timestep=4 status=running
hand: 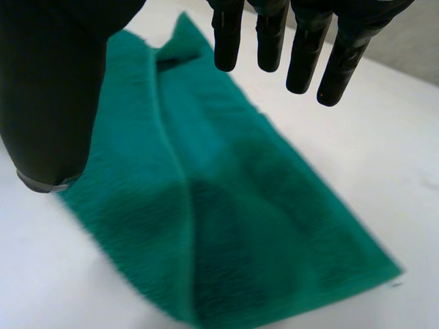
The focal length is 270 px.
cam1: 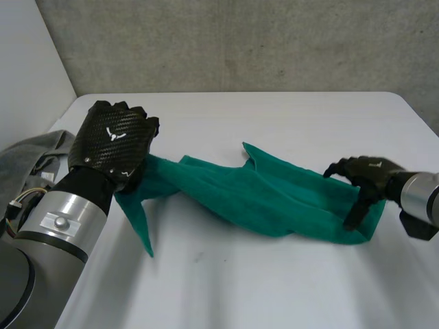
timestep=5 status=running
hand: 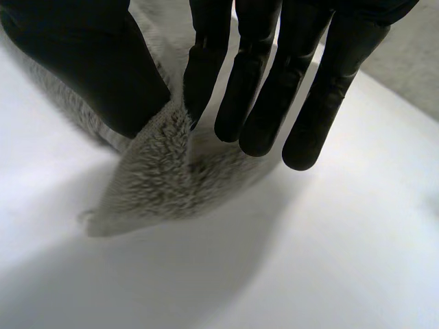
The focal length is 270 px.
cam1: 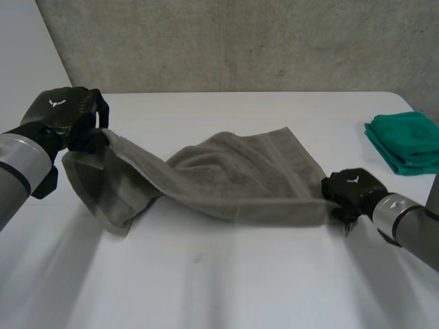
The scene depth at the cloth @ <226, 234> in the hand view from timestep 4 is 19.1 centimetres.
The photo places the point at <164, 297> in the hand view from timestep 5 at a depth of 10.5 centimetres.
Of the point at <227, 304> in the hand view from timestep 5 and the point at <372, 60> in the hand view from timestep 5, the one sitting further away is the point at <372, 60> in the hand view from timestep 5.
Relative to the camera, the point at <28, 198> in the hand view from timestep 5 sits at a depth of 11.1 centimetres.
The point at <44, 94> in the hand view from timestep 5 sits 15.0 centimetres from the camera.
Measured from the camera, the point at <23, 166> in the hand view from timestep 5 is 11.9 centimetres away.
